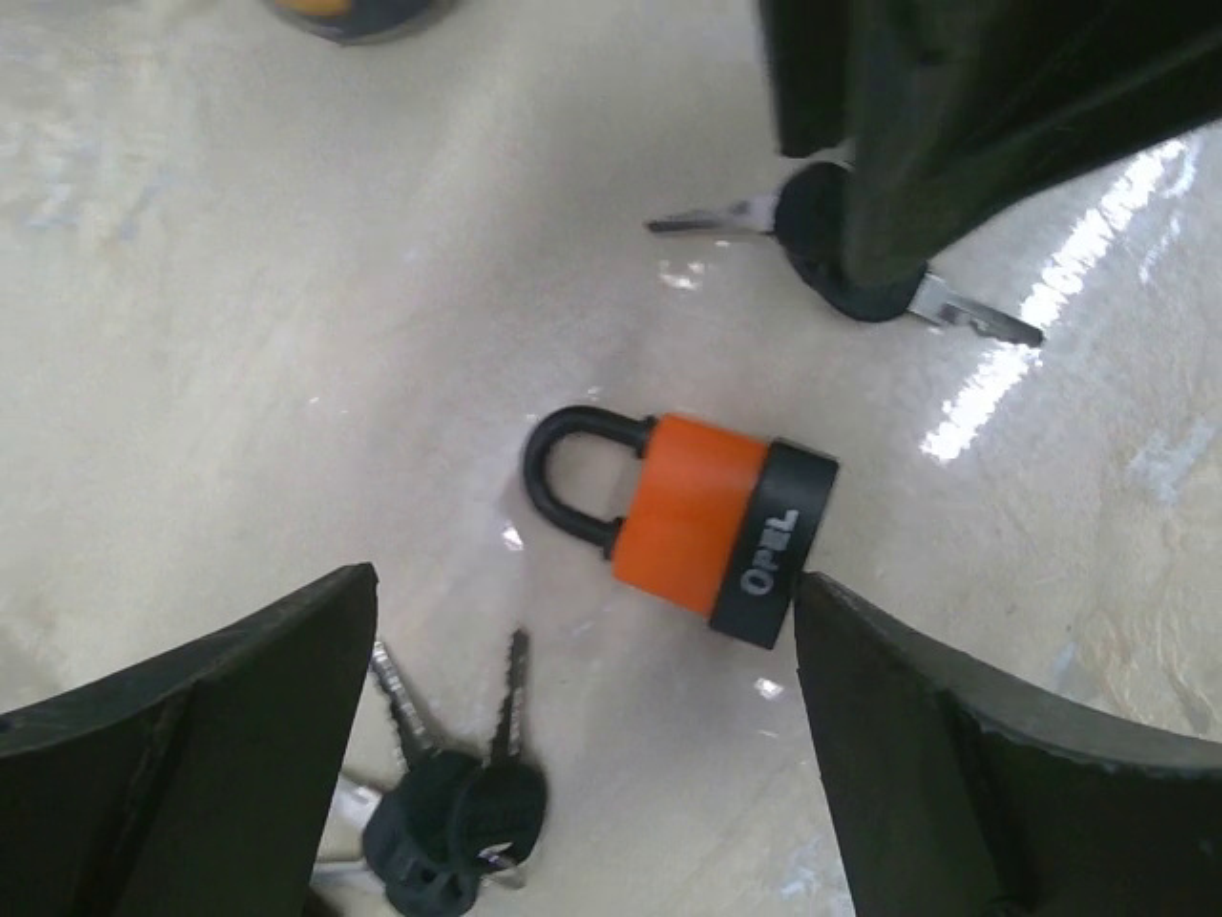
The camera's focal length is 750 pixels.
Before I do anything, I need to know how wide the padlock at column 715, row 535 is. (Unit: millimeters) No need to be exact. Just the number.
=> 40
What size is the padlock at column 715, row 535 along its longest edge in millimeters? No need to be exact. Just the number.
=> 72
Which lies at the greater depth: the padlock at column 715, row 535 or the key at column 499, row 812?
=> key
